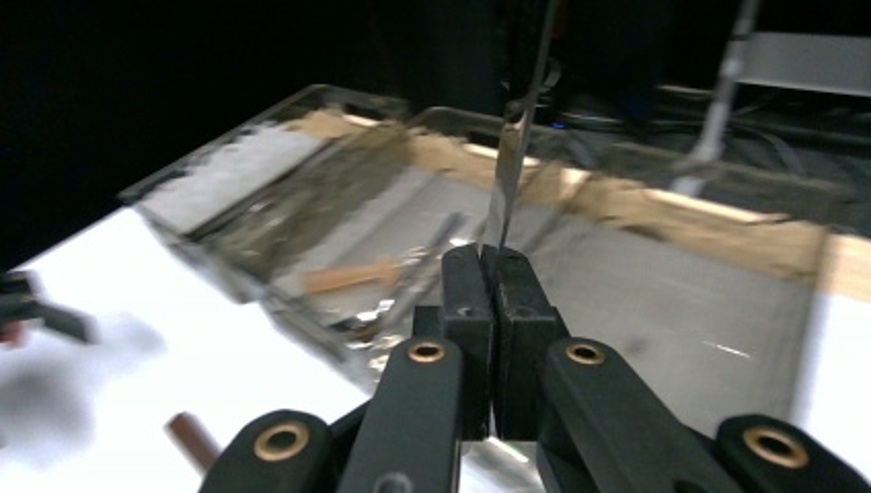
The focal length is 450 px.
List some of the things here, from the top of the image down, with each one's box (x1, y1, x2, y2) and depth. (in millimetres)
brown wooden stick: [302, 261, 401, 294]; 390 mm
brown wooden stick: [166, 413, 220, 475]; 317 mm

